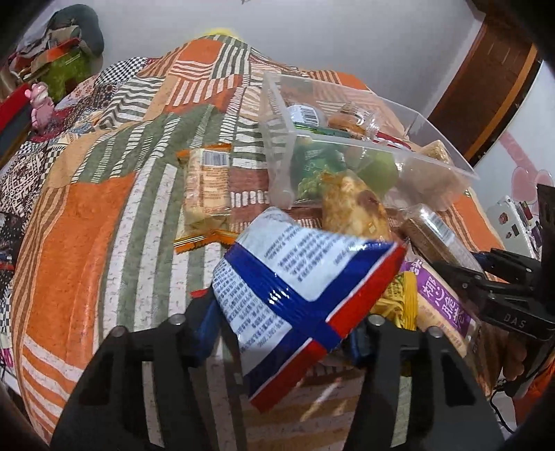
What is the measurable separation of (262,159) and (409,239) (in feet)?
0.558

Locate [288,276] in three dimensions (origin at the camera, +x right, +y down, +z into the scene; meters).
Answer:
(0.004, 0.020, 0.081)

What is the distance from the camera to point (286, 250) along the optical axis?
0.087 m

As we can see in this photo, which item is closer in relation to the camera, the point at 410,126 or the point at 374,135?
the point at 374,135

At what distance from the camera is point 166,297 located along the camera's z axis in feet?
0.410

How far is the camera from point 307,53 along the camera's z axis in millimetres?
1182

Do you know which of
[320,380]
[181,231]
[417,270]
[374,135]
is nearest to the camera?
[320,380]

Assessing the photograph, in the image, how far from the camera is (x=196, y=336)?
0.071 metres

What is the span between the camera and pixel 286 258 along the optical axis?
0.086 meters

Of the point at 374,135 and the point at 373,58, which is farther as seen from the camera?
the point at 373,58

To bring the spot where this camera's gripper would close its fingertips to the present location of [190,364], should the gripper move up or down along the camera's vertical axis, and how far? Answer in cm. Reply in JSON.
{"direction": "down", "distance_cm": 1.8}

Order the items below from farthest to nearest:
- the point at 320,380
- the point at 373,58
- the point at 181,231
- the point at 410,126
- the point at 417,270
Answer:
the point at 373,58, the point at 410,126, the point at 181,231, the point at 417,270, the point at 320,380

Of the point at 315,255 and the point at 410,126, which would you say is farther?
the point at 410,126

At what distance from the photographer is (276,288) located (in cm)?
8.1

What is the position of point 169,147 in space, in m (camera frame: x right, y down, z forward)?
(-0.109, -0.076, 0.183)

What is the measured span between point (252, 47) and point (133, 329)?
906 mm

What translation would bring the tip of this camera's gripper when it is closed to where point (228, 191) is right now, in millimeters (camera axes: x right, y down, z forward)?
(-39, -61, 34)

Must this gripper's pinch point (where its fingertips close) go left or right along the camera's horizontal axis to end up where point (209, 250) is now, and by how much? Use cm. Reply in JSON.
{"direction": "left", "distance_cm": 5.2}

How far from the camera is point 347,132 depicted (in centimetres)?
19.0

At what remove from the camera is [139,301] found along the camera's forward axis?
4.50 inches

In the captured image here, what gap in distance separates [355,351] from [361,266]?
34 millimetres

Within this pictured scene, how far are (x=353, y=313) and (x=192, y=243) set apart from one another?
0.126 m

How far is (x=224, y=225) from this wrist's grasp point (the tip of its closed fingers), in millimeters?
59

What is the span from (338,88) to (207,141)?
17.9 cm

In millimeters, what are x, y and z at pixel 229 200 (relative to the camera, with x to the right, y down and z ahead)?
(-38, -18, 160)

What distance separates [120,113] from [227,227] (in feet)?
1.271

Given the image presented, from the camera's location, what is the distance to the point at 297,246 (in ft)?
0.282
